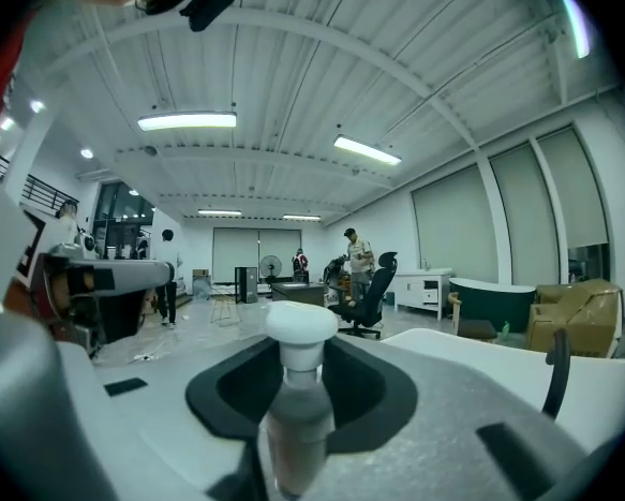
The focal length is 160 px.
Question: Quick one: depth of the point at x=231, y=128, in m?
Answer: 1.80 metres

Question: Along the optical axis, what's the offset from the point at x=172, y=326 to the point at x=295, y=204, in m?
Answer: 2.52 metres

Question: From the camera's point of view, which is nearer: the point at x=393, y=202 or the point at x=283, y=251?
Answer: The point at x=393, y=202

